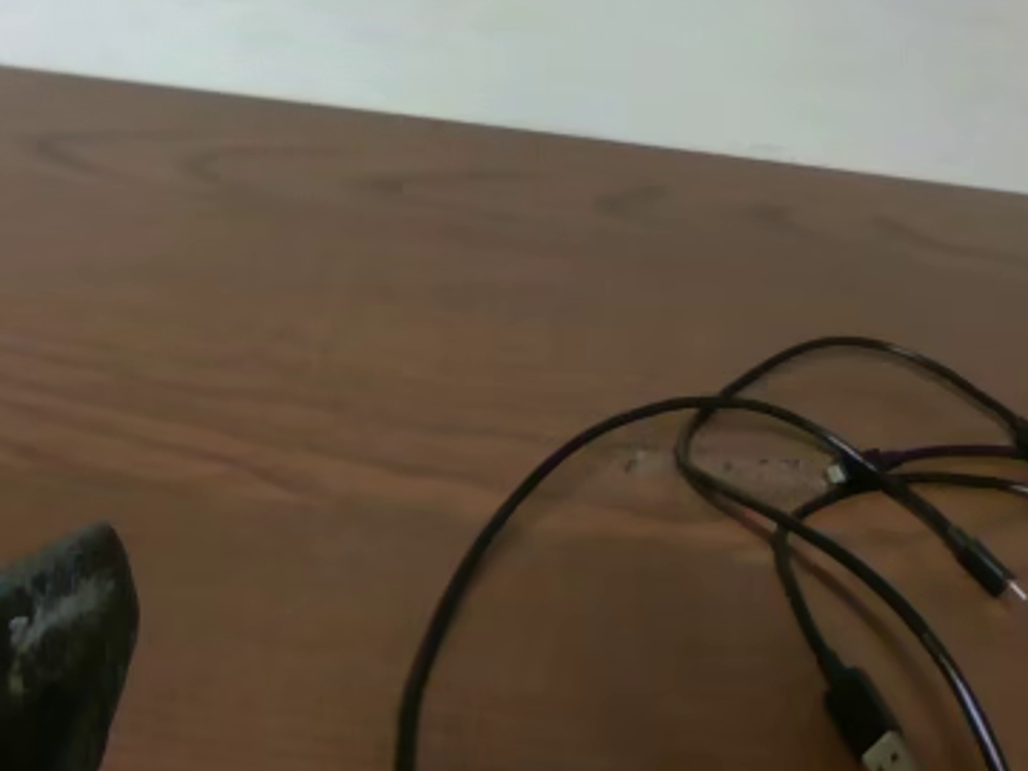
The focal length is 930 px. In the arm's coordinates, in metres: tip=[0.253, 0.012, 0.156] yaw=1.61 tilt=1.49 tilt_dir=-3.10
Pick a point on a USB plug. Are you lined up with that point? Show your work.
USB plug: pixel (880, 755)
Where the gripper would land if it went straight down: below the image
Offset right in the image ≈ 0.095 m
Offset up in the image ≈ 0.094 m
Image right, in the arm's axes = (cos(yaw), sin(yaw)) = (cos(1.61), sin(1.61)) = (-0.039, 0.999)
Image up, in the arm's axes = (-sin(yaw), cos(yaw)) = (-0.999, -0.039)
Move = offset right × image right + offset up × image up = 0.095 × (-0.039, 0.999) + 0.094 × (-0.999, -0.039) = (-0.098, 0.091) m
Target = tip + move = (0.253, 0.012) + (-0.098, 0.091) = (0.155, 0.103) m
Distance to move = √((-0.098)² + 0.091²) = 0.134 m
Lined up (within 0.02 m)? 0.134 ≥ 0.02, so no
